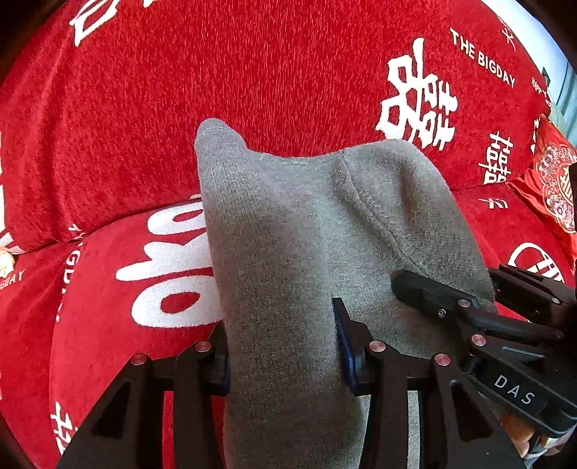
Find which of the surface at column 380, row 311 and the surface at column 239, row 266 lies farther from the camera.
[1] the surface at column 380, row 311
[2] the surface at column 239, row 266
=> [1] the surface at column 380, row 311
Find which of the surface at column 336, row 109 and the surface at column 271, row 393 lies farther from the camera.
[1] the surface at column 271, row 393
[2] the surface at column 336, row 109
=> [2] the surface at column 336, row 109
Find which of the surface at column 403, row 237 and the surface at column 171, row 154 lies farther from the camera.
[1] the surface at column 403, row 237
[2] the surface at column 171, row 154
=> [2] the surface at column 171, row 154
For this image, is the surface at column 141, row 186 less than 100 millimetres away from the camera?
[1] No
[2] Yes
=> [1] No
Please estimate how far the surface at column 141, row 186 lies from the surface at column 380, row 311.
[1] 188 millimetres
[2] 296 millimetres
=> [2] 296 millimetres
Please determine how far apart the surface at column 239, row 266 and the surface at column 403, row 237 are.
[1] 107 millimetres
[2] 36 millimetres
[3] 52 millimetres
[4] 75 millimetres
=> [1] 107 millimetres
